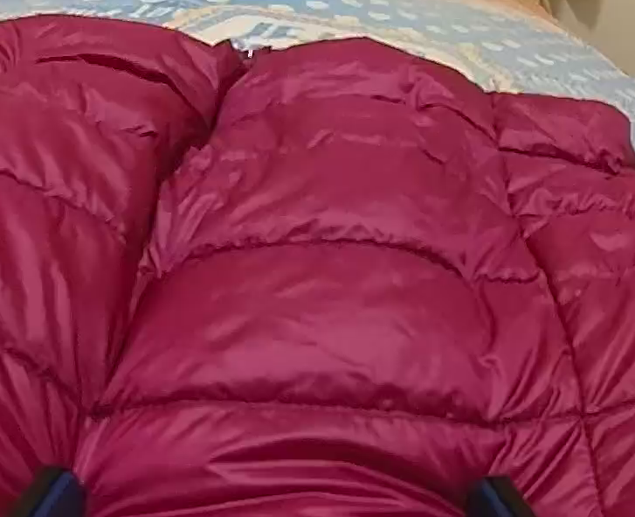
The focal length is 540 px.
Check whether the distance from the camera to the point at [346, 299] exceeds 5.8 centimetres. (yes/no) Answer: yes
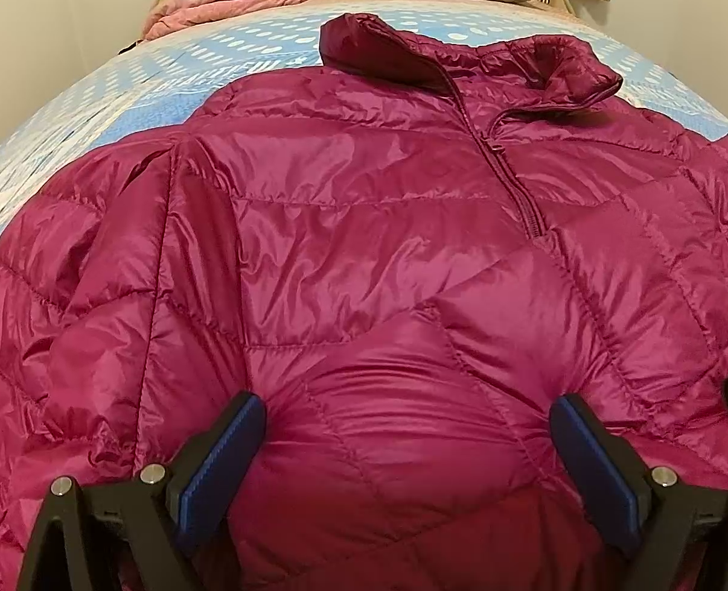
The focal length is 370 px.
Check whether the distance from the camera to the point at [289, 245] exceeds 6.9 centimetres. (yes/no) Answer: yes
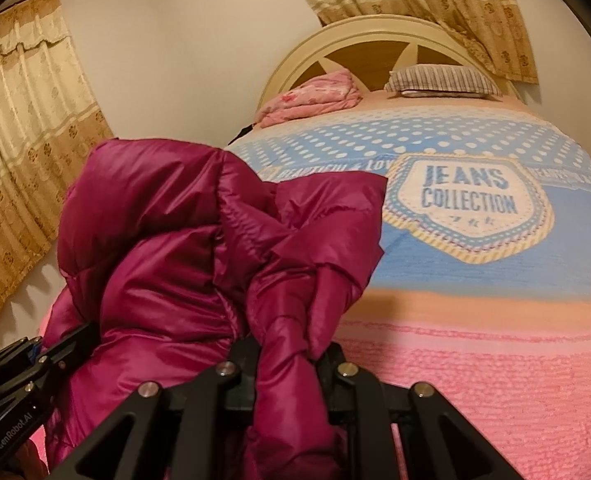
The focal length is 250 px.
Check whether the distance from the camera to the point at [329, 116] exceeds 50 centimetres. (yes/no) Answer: yes
